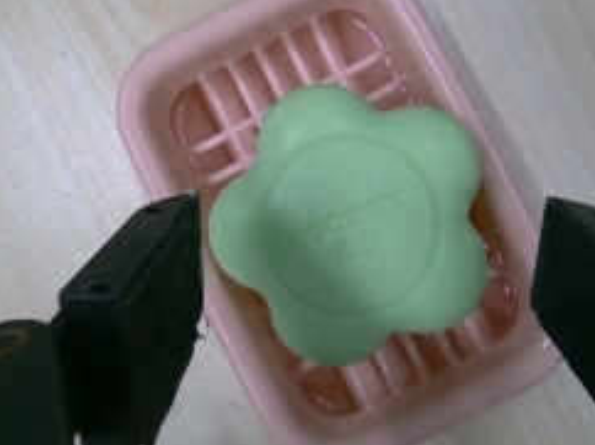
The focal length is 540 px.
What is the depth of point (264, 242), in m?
0.116
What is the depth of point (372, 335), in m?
0.115
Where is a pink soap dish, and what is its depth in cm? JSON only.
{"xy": [333, 25], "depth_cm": 14.7}
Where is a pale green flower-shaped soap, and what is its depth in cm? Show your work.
Location: (345, 234)
Edges: (336, 87), (355, 360)
Apparent size = √((355 − 336)² + (360 − 87)²) = 274 px
Physical size ≈ 6.0 cm
Distance from the camera = focal length × physical size / apparent size = 540 × 6.0 / 274 = 11.8 cm
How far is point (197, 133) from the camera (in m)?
0.151
